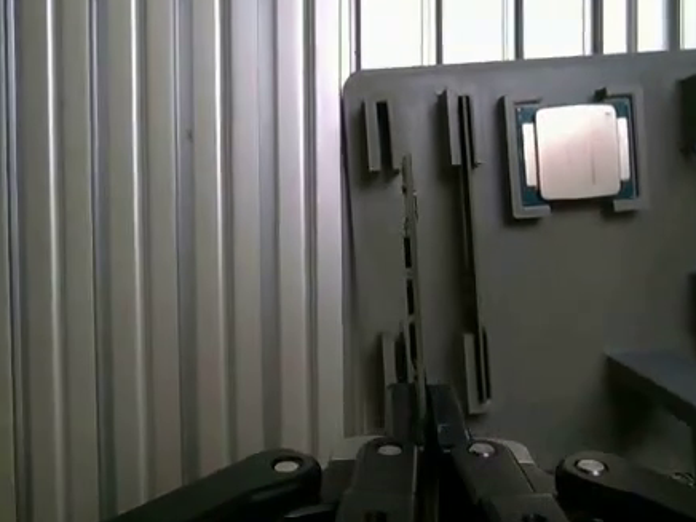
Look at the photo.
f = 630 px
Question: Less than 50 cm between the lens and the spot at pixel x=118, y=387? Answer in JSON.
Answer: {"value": true}

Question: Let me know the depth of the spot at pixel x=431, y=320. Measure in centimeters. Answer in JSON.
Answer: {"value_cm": 30.0}

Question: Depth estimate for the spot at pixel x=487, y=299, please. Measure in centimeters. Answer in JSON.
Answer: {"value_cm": 29.9}

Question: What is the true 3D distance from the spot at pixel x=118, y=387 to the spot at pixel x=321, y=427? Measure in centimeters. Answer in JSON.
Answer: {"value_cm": 10.0}

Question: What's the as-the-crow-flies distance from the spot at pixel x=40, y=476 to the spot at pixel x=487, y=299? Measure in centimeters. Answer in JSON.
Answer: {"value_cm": 23.2}

